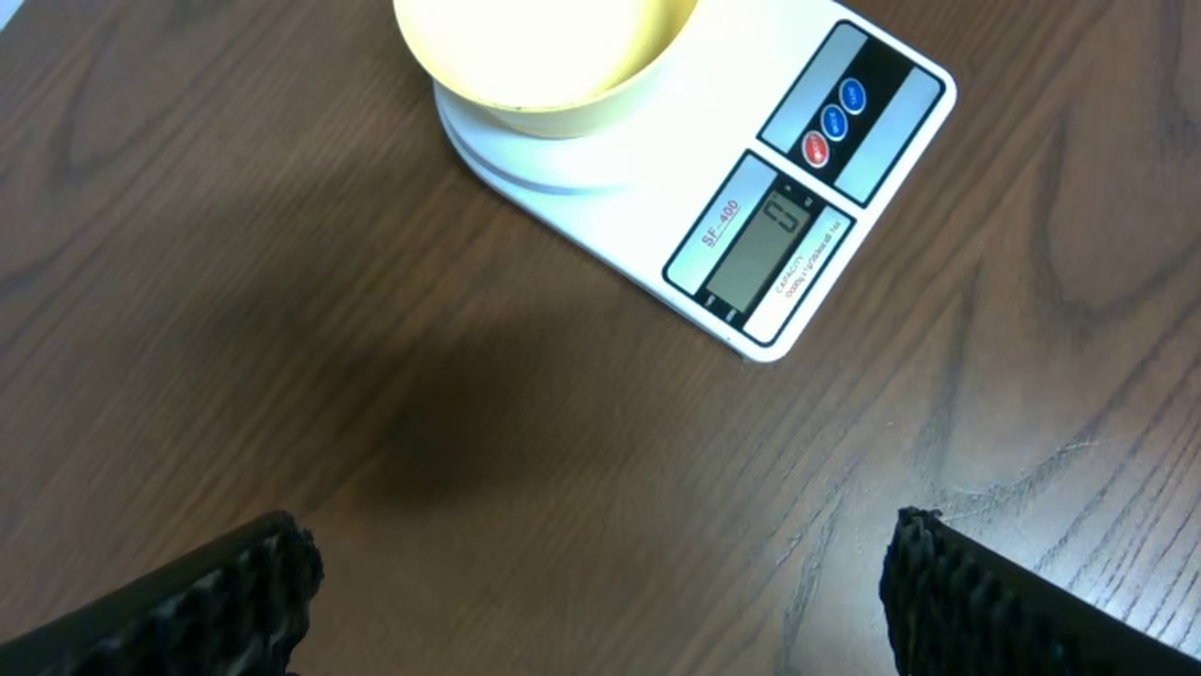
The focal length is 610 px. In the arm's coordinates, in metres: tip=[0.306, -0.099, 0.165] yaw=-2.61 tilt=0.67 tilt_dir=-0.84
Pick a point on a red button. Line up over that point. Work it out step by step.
Red button: pixel (815, 141)
Where the gripper would land: (663, 497)
Offset right in the picture ≈ 0.068 m
Offset up in the picture ≈ 0.149 m
Picture right, in the arm's axes = (cos(yaw), sin(yaw)) = (cos(-2.61), sin(-2.61)) = (-0.862, -0.507)
Picture up, in the arm's axes = (-sin(yaw), cos(yaw)) = (0.507, -0.862)
Move = offset right × picture right + offset up × picture up = 0.068 × (-0.862, -0.507) + 0.149 × (0.507, -0.862) = (0.017, -0.163) m
Goal = tip + move = (0.306, -0.099) + (0.017, -0.163) = (0.323, -0.262) m
Length of the move = √(0.017² + (-0.163)²) = 0.164 m
Already lined up (within 0.02 m)? 0.164 ≥ 0.02, so no
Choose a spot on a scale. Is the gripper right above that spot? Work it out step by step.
Scale: pixel (723, 194)
Where the gripper would land: (663, 497)
Offset right in the picture ≈ 0.028 m
Offset up in the picture ≈ 0.126 m
Picture right, in the arm's axes = (cos(yaw), sin(yaw)) = (cos(-2.61), sin(-2.61)) = (-0.862, -0.507)
Picture up, in the arm's axes = (-sin(yaw), cos(yaw)) = (0.507, -0.862)
Move = offset right × picture right + offset up × picture up = 0.028 × (-0.862, -0.507) + 0.126 × (0.507, -0.862) = (0.040, -0.123) m
Goal = tip + move = (0.306, -0.099) + (0.040, -0.123) = (0.346, -0.222) m
Length of the move = √(0.040² + (-0.123)²) = 0.129 m
Lined up (within 0.02 m)? 0.129 ≥ 0.02, so no
